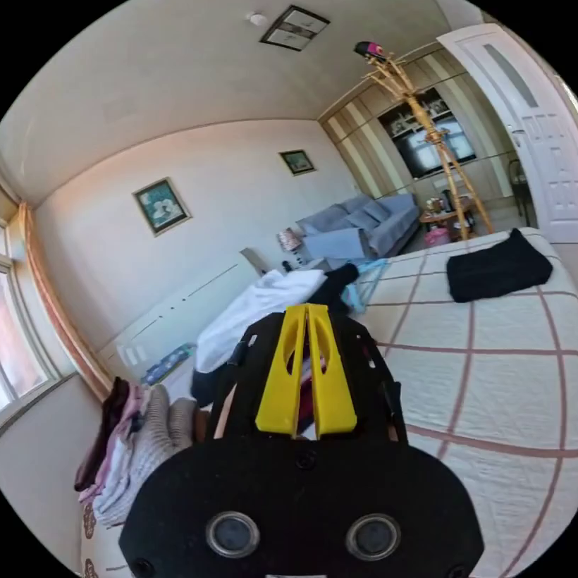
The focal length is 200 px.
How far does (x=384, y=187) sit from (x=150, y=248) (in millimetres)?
3689

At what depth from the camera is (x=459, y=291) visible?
0.414 m

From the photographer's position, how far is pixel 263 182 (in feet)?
7.917

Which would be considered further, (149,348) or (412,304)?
(149,348)

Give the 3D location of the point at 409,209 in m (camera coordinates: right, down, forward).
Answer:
(1.785, -1.235, 2.540)

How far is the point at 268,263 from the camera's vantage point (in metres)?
2.272

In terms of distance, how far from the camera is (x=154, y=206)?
1.719m

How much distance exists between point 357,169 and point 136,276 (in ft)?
12.622

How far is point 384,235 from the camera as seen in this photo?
1990 mm

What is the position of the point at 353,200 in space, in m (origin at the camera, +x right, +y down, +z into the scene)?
(1.023, -1.446, 2.945)

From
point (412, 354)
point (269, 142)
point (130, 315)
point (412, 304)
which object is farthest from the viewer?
point (269, 142)

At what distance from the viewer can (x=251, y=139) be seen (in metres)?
2.401

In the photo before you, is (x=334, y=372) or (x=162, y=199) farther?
(x=162, y=199)

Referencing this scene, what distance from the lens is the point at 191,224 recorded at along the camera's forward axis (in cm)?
191.3

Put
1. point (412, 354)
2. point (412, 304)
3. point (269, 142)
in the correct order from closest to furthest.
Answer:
point (412, 354) → point (412, 304) → point (269, 142)

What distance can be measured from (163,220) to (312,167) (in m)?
2.358

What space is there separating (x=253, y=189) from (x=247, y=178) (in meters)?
0.174

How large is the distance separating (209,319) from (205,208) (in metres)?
1.213

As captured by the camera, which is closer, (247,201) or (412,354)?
(412,354)

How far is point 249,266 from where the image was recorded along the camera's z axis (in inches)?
84.01

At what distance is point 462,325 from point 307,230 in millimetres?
2190

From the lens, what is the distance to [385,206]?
2947 mm

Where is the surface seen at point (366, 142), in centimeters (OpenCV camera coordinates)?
(133.3, -264.3, 282.4)
